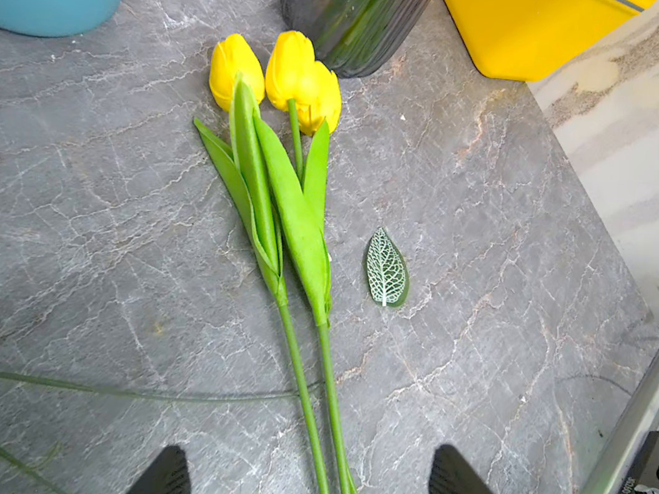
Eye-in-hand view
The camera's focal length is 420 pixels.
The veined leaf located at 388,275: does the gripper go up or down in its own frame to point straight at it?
Move down.
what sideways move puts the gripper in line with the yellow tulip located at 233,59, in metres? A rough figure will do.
Should be 0.04 metres to the left.
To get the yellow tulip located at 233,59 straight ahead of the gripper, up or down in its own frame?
You'd move up.
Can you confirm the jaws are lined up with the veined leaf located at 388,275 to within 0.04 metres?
No.
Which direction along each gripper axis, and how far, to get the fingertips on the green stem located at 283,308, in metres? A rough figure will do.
Move the gripper 0.01 metres to the left, 0.05 metres down and 0.12 metres forward.
